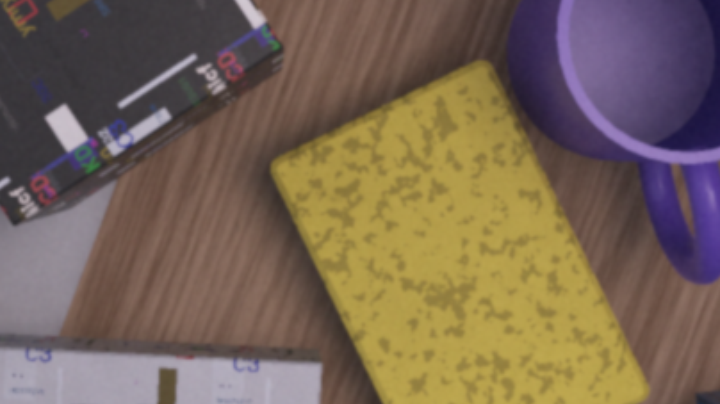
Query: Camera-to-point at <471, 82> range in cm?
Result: The point at <471, 82> sits about 54.3 cm away.
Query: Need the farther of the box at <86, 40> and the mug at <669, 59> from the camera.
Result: I'd go with the mug.
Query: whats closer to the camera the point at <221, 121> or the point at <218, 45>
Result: The point at <218, 45>.
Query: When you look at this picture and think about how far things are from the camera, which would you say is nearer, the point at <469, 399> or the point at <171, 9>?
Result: The point at <171, 9> is in front.
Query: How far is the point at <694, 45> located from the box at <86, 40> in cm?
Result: Estimated: 21.9 cm.
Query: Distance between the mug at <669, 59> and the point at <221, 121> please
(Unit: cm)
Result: I'd say 14.3 cm.
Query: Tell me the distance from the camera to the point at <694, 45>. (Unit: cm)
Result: Somewhere near 58.0 cm.
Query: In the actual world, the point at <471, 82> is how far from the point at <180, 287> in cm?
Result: It comes to 11.6 cm.
